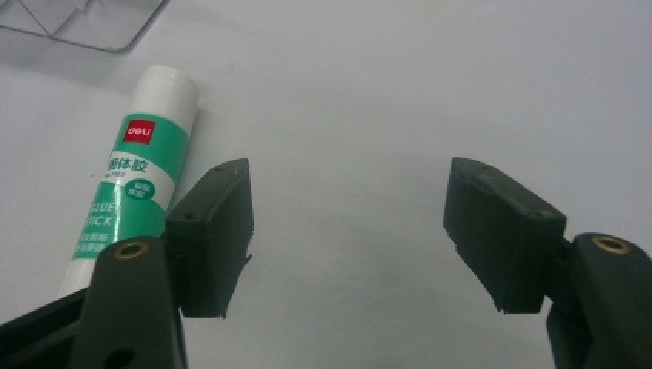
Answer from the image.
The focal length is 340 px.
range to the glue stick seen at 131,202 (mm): 114
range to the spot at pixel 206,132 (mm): 154
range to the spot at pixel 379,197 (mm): 141
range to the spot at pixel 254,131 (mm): 155
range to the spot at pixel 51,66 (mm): 171
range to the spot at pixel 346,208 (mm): 138
